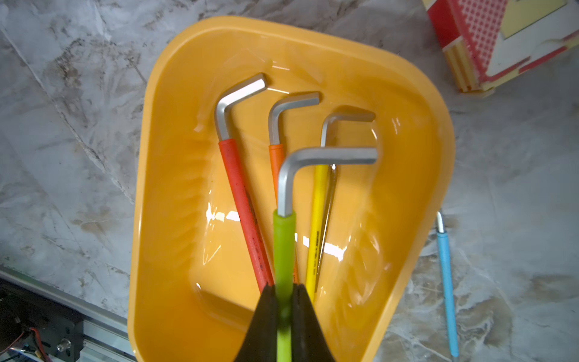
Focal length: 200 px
[request] How far off is the surface at (116, 14) from whoever took this picture?
[reply] 173 mm
[request] How far is the surface at (47, 282) from where the picture was taken?
[reply] 253 mm
[request] What distance is the surface at (83, 32) from the camera at?
[reply] 181 mm
[request] Taking depth into account, what's the distance between the surface at (397, 259) and the surface at (83, 32)?
[reply] 301 mm
[request] Distance, the surface at (477, 151) to the surface at (101, 77)?
[reply] 320 mm
[request] Need to know how much deeper the surface at (101, 77) is than the surface at (397, 259).
[reply] 72 mm
